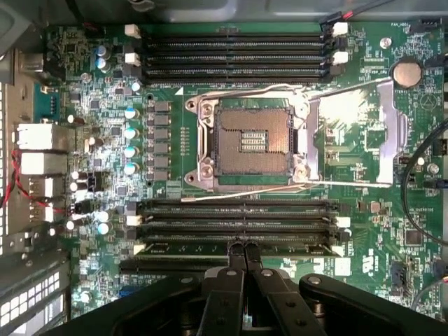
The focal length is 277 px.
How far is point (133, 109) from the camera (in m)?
0.203
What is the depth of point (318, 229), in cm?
20.3
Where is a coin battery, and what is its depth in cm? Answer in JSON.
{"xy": [404, 72], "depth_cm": 20.0}
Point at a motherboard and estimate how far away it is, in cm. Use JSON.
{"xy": [393, 231], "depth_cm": 20.6}
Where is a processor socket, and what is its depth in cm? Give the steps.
Position in the image: (251, 140)
Edge pixels: (214, 141), (291, 141)
Size in the image = 291 − 214 = 77 px
Actual size ≈ 5.7 cm
Distance = focal length × actual size / size in the image = 277 × 5.7 / 77 = 20.5 cm
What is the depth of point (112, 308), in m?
0.081
